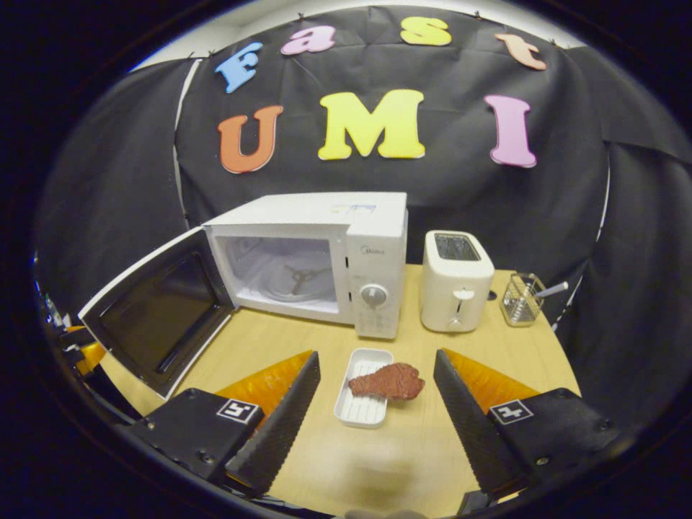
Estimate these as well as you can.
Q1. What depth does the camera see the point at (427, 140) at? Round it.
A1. Roughly 25 inches from the viewpoint.

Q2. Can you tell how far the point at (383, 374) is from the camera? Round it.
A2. About 12 inches from the camera.

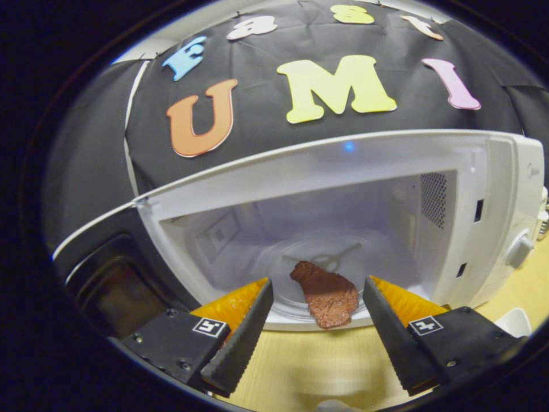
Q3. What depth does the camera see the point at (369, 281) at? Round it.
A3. Roughly 5 inches from the viewpoint.

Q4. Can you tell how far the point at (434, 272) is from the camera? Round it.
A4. About 5 inches from the camera.

